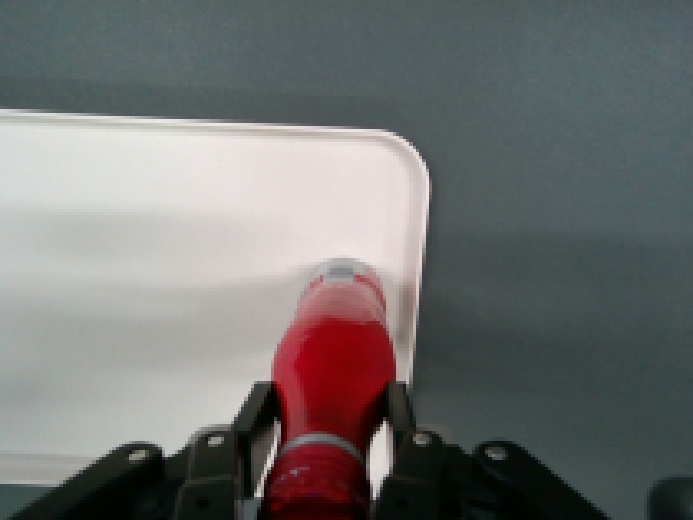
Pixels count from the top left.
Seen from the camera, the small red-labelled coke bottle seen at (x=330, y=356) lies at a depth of 15.2 centimeters.
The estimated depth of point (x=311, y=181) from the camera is 26.1 centimeters.
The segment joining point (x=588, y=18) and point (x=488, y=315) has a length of 18.7 centimeters.
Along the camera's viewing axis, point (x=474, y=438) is 31.2 centimeters out.
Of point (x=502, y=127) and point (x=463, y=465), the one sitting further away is point (x=502, y=127).
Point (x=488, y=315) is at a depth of 28.5 centimeters.
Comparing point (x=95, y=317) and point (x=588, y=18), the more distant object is point (x=95, y=317).
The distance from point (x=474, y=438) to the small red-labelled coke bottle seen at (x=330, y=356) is 21.2 centimeters.
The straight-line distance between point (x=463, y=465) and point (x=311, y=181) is 19.5 centimeters.
